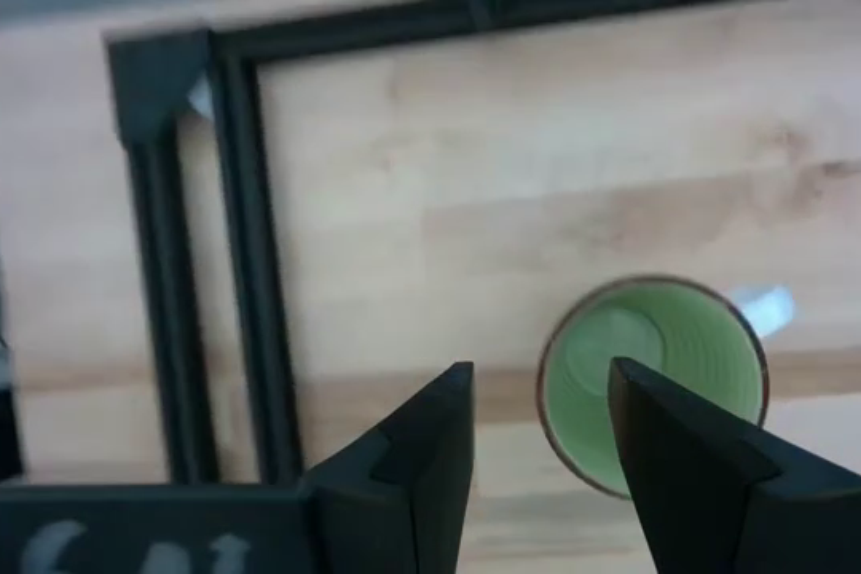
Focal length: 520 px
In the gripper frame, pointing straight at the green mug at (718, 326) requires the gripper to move down.
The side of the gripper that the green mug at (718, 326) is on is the right.
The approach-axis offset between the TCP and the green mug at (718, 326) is 9.4 cm.
